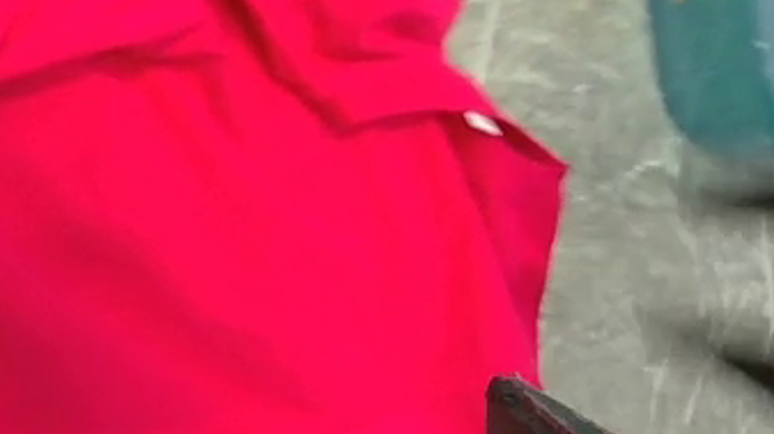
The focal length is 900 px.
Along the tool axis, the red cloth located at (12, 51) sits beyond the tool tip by 17.9 centimeters.
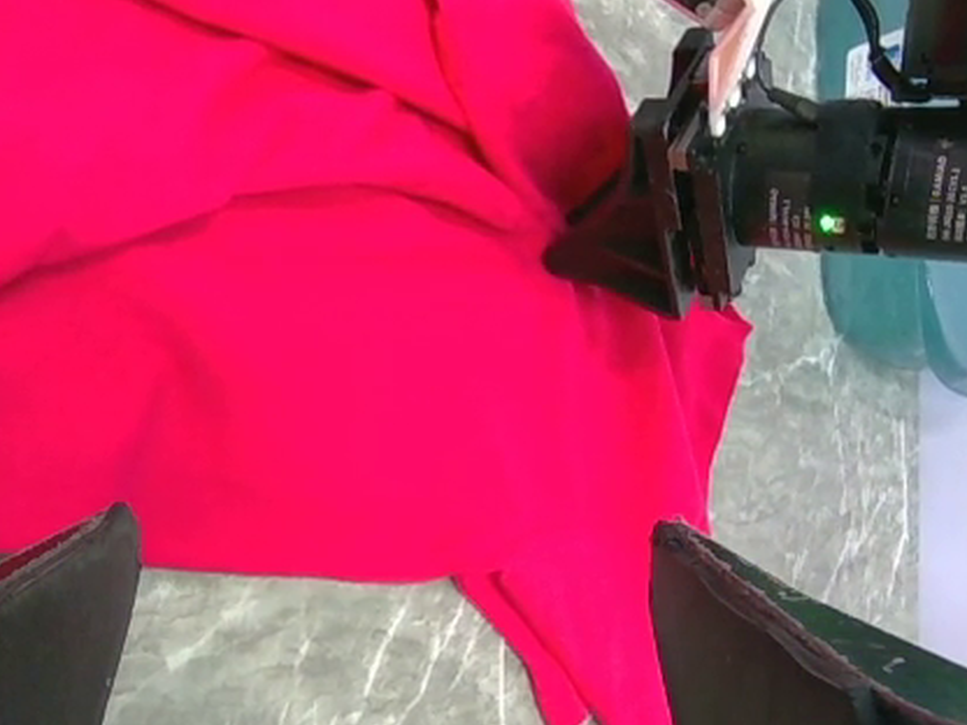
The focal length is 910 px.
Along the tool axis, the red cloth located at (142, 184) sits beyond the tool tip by 16.9 centimeters.
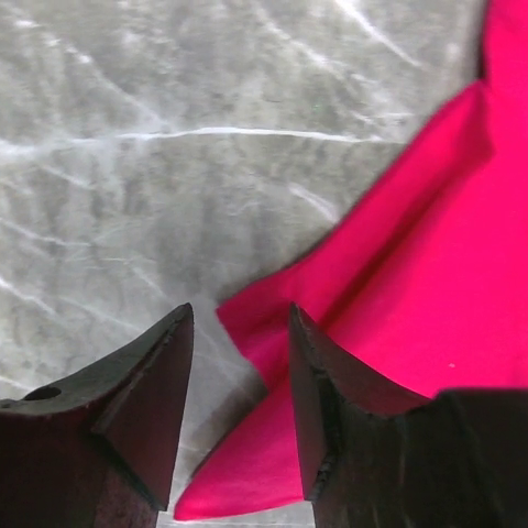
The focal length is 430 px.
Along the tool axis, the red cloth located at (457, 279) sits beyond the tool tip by 0.8 centimeters.
